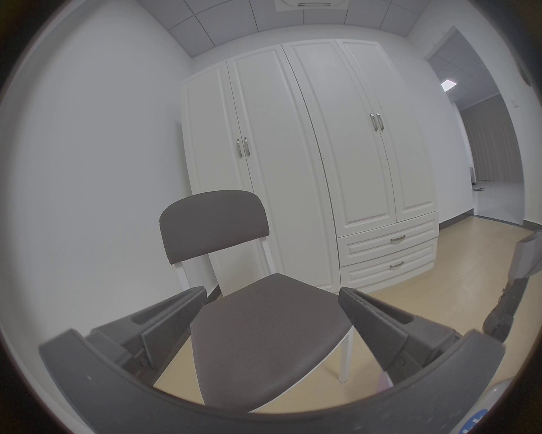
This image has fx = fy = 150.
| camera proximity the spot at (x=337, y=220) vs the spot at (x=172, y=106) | spot at (x=337, y=220) |
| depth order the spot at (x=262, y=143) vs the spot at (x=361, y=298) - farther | spot at (x=262, y=143) |
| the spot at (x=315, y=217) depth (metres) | 0.776 |
